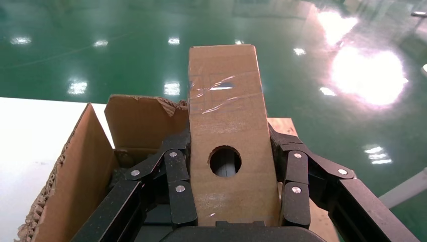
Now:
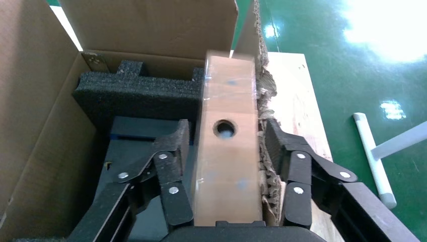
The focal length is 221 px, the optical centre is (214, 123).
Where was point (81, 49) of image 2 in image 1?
[114, 147]
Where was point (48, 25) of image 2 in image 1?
[96, 139]
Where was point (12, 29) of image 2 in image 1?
[78, 153]
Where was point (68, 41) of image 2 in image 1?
[108, 146]
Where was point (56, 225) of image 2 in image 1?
out of view
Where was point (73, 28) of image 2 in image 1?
[110, 134]
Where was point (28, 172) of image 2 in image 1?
out of view
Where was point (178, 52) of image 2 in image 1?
hidden
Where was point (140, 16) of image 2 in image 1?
[167, 123]
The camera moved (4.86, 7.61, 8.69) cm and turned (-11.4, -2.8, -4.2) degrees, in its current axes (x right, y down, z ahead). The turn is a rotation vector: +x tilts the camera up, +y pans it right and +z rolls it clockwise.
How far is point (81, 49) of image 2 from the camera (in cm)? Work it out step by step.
Same point in image 1: (114, 147)
Lens distortion: small
With the camera's turn undone = (114, 147) rotated by (11.4, 2.8, 4.2) degrees = (127, 96)
Disparity in y = 96 − 49 = 47 px
Pixels from centre = 96 − 123 = -27 px
Depth = (focal length × move down − pixels from centre × move ahead) ÷ disparity = (221 × 7.61 − (-27) × 8.69) ÷ 47 = (1681.81 − (-234.63)) ÷ 47 = 1916.44 ÷ 47 = 40.8 cm
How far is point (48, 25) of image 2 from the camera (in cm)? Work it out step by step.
Same point in image 1: (96, 139)
Lens distortion: small
With the camera's turn undone = (96, 139) rotated by (11.4, 2.8, 4.2) degrees = (109, 87)
Disparity in y = 87 − 25 = 62 px
Pixels from centre = 87 − 123 = -36 px
Depth = (focal length × move down − pixels from centre × move ahead) ÷ disparity = (221 × 7.61 − (-36) × 8.69) ÷ 62 = (1681.81 − (-312.84)) ÷ 62 = 1994.65 ÷ 62 = 32.2 cm
